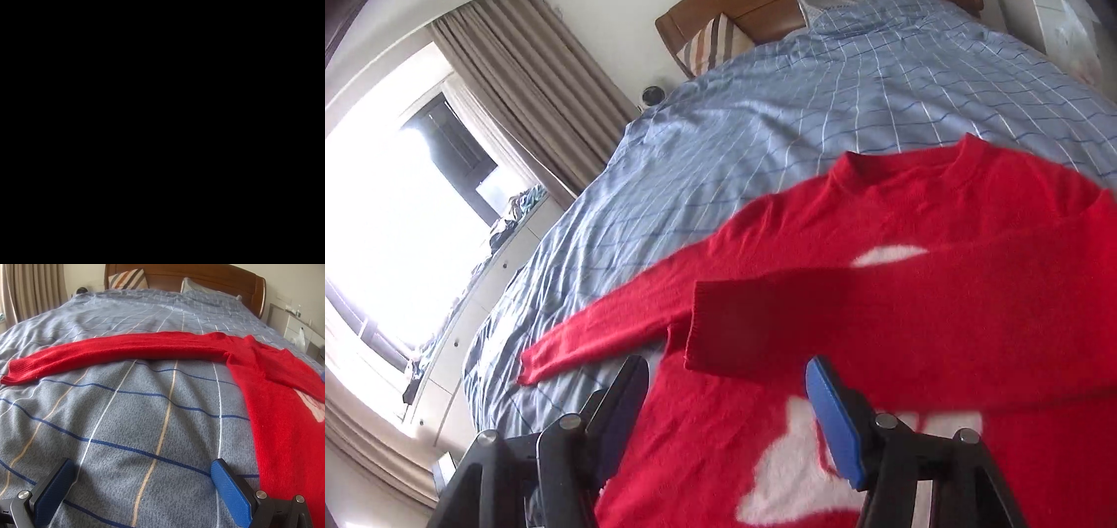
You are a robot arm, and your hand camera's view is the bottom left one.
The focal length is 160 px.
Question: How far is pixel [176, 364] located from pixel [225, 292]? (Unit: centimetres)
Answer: 173.3 centimetres

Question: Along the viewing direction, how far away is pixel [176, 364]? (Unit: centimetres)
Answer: 19.0 centimetres

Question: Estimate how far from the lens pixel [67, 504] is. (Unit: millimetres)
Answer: 63 millimetres

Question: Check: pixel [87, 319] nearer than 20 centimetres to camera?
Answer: no

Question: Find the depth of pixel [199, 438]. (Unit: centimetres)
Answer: 10.8 centimetres

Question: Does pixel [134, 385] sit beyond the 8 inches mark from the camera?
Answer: no

